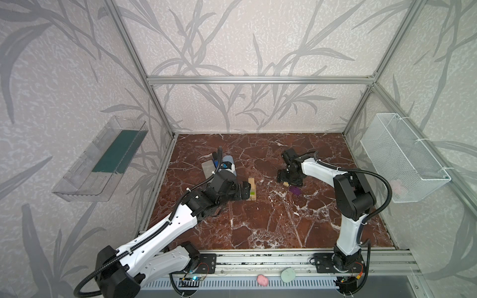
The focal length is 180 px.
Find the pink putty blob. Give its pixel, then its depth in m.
(262, 280), 0.694 m
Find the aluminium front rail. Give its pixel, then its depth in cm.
(245, 261), 77.0 cm
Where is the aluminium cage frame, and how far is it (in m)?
(469, 190), 0.562 m
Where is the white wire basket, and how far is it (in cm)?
(401, 172), 80.3 cm
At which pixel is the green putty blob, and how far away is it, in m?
(288, 275), 0.707 m
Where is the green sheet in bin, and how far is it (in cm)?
(117, 157), 63.9 cm
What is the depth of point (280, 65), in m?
0.933
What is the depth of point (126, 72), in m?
0.845
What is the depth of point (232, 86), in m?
1.016
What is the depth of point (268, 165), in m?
1.082
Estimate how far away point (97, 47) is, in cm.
68.5
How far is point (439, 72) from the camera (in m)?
0.666
